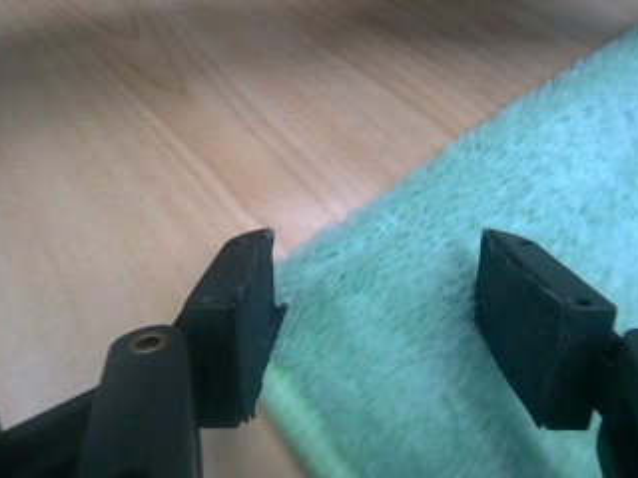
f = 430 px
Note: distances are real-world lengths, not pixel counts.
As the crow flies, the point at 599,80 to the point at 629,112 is 0.02 m.
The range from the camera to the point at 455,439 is 0.08 m.
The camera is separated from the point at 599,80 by 0.15 m.
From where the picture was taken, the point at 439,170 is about 0.13 m away.
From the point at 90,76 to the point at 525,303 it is 0.16 m.
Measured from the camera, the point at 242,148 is 0.14 m away.
